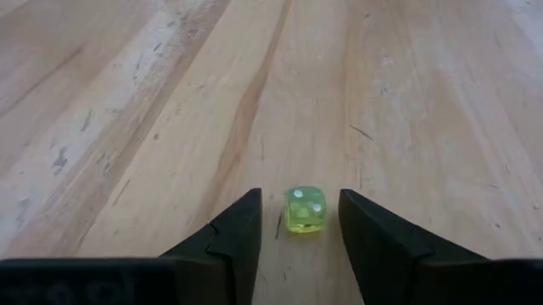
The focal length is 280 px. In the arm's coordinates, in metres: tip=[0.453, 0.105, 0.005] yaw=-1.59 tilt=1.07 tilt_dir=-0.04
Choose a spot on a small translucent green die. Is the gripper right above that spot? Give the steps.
Small translucent green die: pixel (305, 210)
Going straight down, the gripper lands at: (299, 200)
Gap right in the image ~ 0.001 m
Gap up in the image ~ -0.007 m
Image right, in the arm's axes = (cos(yaw), sin(yaw)) = (cos(-1.59), sin(-1.59)) = (-0.019, -1.000)
Image up, in the arm's axes = (-sin(yaw), cos(yaw)) = (1.000, -0.019)
Move = gap right * image right + gap up * image up = 0.001 * (-0.019, -1.000) + (-0.007) * (1.000, -0.019) = (-0.007, -0.001) m
Target = tip + move = (0.453, 0.105) + (-0.007, -0.001) = (0.446, 0.104) m
Distance to move = sqrt((-0.007)**2 + (-0.001)**2) = 0.007 m
Lined up (within 0.02 m)? 0.007 < 0.02, so yes
